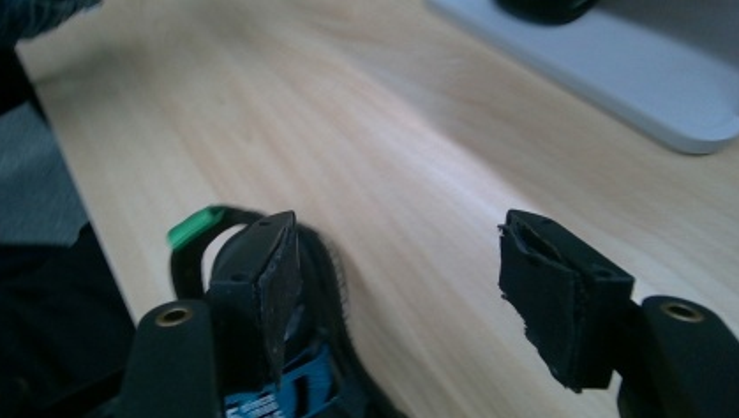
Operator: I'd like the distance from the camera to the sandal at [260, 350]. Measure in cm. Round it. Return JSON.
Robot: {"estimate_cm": 7}
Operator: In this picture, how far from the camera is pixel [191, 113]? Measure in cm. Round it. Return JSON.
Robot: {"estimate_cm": 31}
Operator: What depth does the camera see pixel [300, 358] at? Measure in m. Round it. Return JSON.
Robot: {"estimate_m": 0.13}
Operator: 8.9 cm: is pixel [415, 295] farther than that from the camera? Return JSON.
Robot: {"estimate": true}
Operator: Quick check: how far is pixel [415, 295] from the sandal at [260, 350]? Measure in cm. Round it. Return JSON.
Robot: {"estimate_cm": 15}
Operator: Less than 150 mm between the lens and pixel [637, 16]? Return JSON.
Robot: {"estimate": false}
